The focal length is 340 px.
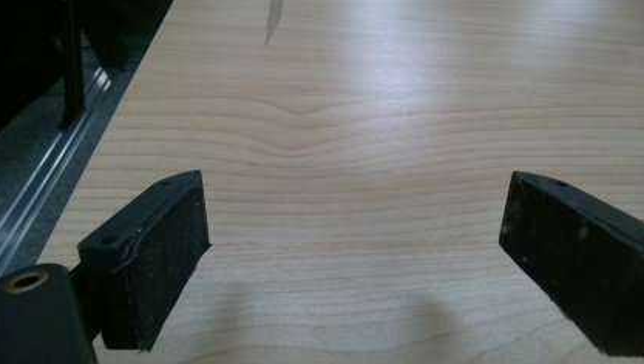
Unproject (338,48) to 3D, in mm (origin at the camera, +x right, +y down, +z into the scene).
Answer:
(12, -96, 239)

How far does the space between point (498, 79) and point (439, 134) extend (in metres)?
0.075

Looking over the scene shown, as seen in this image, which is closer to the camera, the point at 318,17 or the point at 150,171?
the point at 150,171

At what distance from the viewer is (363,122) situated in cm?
19.3

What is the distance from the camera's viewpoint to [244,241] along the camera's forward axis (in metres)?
0.144

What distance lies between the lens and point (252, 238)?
14.4 centimetres

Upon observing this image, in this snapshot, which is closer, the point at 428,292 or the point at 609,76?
the point at 428,292

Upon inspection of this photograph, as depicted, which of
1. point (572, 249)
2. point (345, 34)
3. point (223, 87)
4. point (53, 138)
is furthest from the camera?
point (53, 138)

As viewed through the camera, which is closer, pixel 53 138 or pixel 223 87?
pixel 223 87

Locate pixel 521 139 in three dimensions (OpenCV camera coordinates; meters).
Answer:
(0.112, -0.024, 0.188)

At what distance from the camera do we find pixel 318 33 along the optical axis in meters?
0.252

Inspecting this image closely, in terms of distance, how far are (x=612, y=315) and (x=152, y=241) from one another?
95 mm

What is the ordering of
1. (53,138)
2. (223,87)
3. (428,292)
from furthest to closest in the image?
(53,138)
(223,87)
(428,292)

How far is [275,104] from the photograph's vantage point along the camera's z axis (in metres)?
0.200

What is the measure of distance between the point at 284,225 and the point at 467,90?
15.0 cm

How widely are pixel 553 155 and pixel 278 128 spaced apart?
5.94 inches

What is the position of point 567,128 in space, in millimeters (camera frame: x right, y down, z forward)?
(143, -31, 195)

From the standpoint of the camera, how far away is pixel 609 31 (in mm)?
267

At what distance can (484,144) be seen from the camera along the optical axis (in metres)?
0.185

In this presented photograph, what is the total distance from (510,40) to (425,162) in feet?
0.509

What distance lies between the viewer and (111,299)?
2.37 inches

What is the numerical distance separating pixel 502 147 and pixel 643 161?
0.074 metres

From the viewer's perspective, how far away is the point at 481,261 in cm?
14.1
